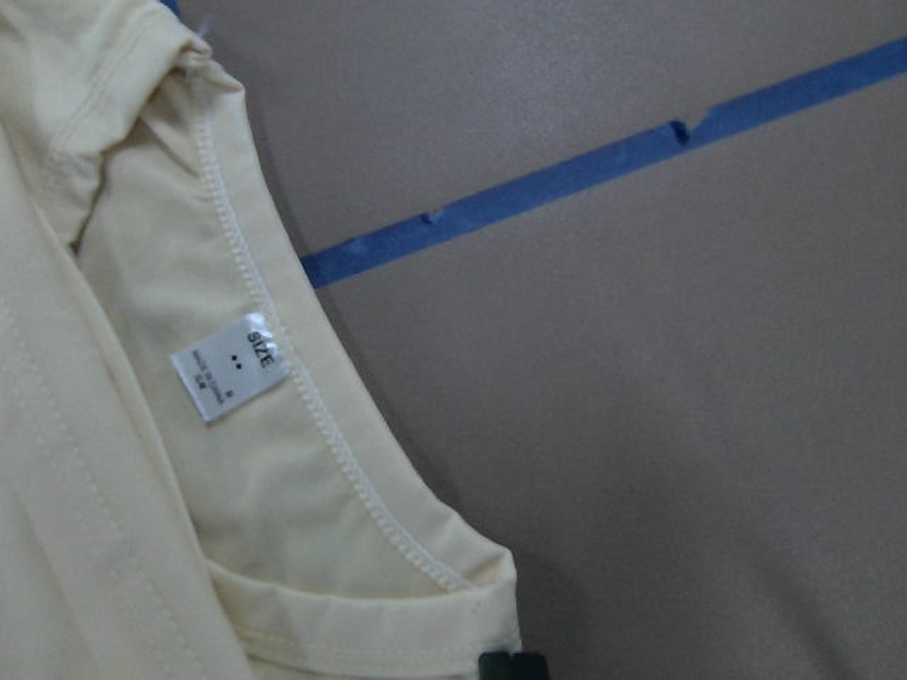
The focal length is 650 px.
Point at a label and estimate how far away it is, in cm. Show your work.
Position in the image: (234, 364)
Endpoints: (187, 390), (275, 343)
Span in pixels = sqrt((275 - 187)^2 + (390 - 343)^2) = 100 px
Real span: about 2.7 cm
Depth = focal length * real span / span in pixels = 650 * 2.7 / 100 = 17.6 cm
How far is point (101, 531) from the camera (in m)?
0.157
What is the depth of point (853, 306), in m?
0.173
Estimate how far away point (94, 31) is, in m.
0.198
